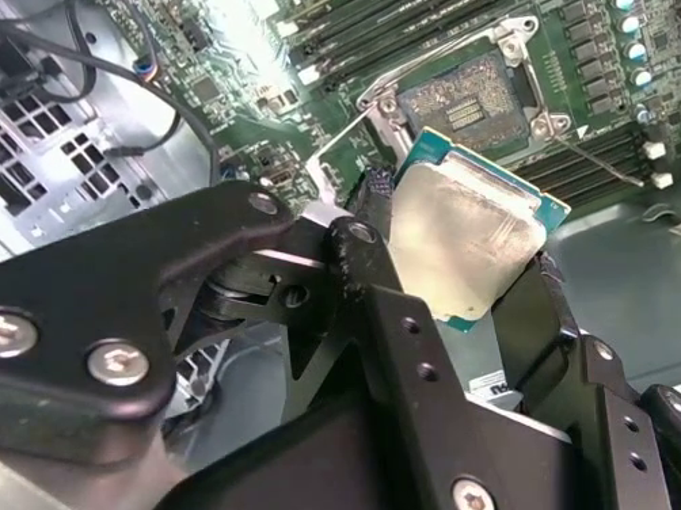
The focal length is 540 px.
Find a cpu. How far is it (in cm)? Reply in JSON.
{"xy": [463, 236], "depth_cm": 14.3}
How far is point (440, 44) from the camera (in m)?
0.274
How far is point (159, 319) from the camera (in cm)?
6.8
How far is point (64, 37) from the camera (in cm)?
27.4
